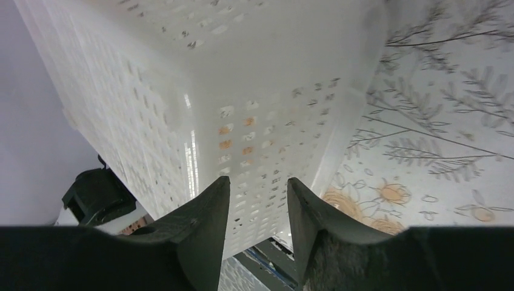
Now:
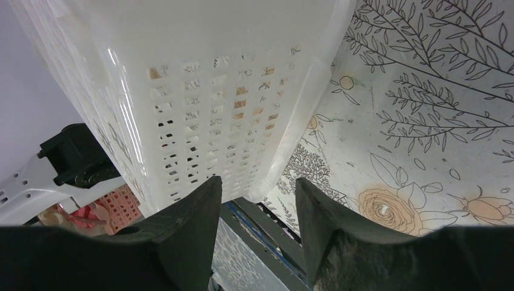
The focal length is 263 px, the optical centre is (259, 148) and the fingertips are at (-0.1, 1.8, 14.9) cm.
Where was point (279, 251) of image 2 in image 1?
[271, 266]
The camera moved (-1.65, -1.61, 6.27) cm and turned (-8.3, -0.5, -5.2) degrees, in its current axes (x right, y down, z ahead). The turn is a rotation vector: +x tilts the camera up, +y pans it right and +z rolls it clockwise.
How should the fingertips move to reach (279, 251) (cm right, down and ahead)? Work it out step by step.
Match in image 1: (271, 266)
Lens distortion: small
Corrected for the turn = (271, 266) rotated by (8.3, 0.5, 5.2) degrees = (264, 223)
Parallax in y = 223 - 251 = -28 px
Pixels from centre = 223 - 148 = 75 px
Depth = (focal length * move down - pixels from centre * move ahead) / parallax = (263 * (-1.61) - 75 * 6.27) / (-28) = (-423.43 - 470.25) / (-28) = -893.68 / (-28) = 31.9 cm
Right of the camera = (x - centre x) * depth / focal length = (279 - 259) * 31.9 / 263 = 2.4 cm
Down from the camera = (y - centre y) * depth / focal length = (251 - 148) * 31.9 / 263 = 12.5 cm
Offset = (right, down, depth) - fingertips = (2.4, 12.5, 31.9) - (-0.1, 1.8, 14.9) = (2.5, 10.7, 17.0) cm
Would the fingertips close on that exact spot? no
